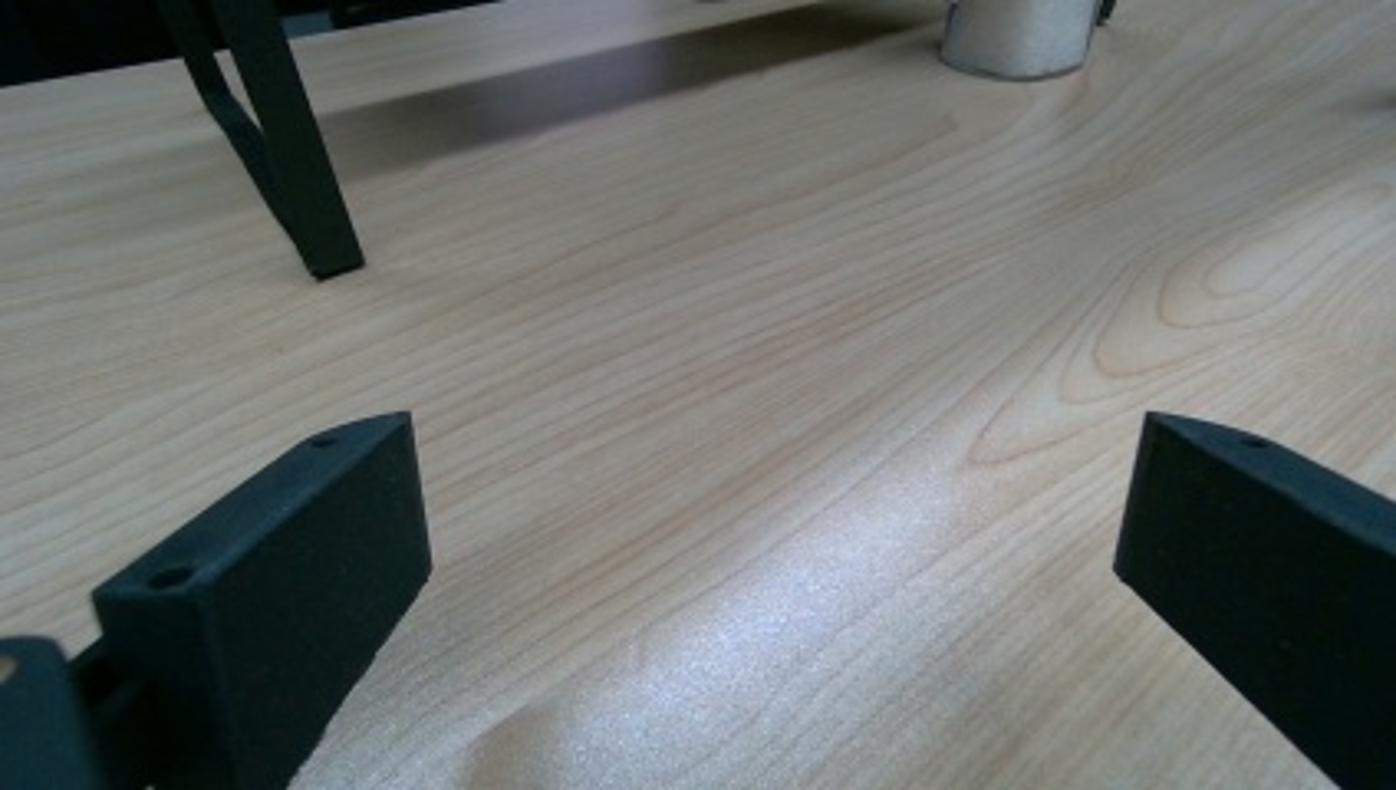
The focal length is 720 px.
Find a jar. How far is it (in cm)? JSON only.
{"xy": [1019, 34], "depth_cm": 42.4}
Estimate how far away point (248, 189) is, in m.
0.351
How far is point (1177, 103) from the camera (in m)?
0.397
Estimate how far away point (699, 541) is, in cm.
17.9
